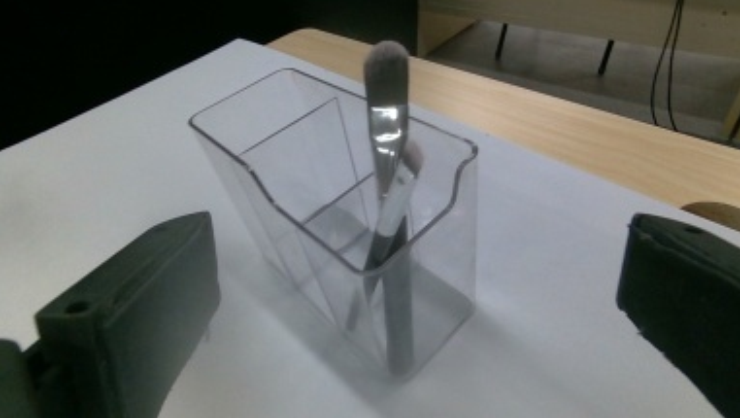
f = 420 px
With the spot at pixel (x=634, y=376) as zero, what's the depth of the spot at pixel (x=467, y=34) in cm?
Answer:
174.5 cm
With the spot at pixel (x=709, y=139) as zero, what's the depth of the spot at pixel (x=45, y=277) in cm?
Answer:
-88.2 cm
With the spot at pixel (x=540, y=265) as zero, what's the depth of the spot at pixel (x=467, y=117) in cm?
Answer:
14.8 cm
